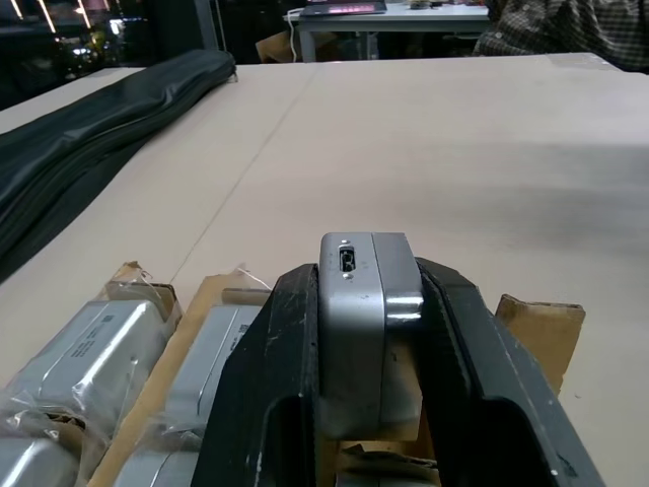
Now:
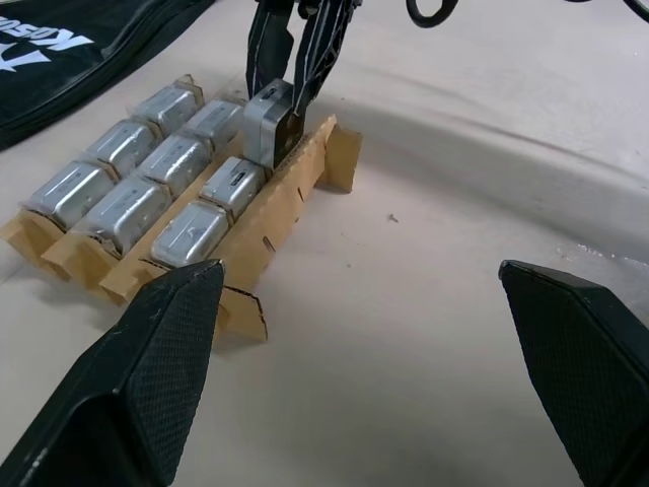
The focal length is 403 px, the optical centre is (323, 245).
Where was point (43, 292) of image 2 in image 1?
out of view
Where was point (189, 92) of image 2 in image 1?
[146, 304]
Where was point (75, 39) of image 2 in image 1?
out of view
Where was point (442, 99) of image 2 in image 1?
[531, 204]
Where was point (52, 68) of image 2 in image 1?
out of view
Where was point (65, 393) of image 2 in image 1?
on the gripper
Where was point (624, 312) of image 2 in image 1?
on the gripper
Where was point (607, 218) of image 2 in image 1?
out of view
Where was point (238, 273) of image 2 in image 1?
out of view
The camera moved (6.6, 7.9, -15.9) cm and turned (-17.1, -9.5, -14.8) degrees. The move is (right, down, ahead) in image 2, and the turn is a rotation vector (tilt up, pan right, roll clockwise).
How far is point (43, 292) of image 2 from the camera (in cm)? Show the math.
Match in image 1: out of view, so can't triangulate
Estimated depth: about 24.2 cm
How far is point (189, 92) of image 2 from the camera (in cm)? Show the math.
Match in image 1: (146, 304)
Lens distortion: small
With the camera's turn undone = (146, 304) rotated by (17.1, 9.5, 14.8) degrees = (225, 147)
Disparity in y = 147 - 92 = 55 px
Pixels from centre = 147 - 245 = -98 px
Depth = (focal length * move down - pixels from centre * move ahead) / disparity = (403 * 7.9 - (-98) * (-15.9)) / 55 = (3183.7 - 1558.2) / 55 = 1625.5 / 55 = 29.6 cm
